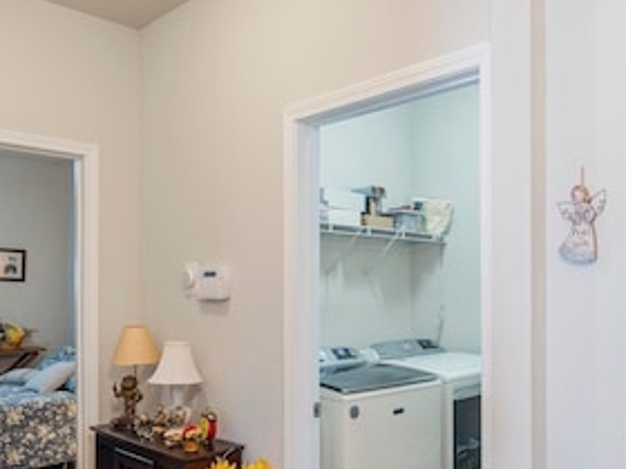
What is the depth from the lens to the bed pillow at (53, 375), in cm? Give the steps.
Opposite edges: (25, 387), (76, 362)
Physical size across the view ≈ 45.2 cm
Size in the image = sqrt((76 - 25)^2 + (387 - 362)^2) = 57 px
Focal length ≈ 630 px
Distance from the camera = focal length * physical size / size in the image = 630 * 45.2 / 57 = 499.6 cm
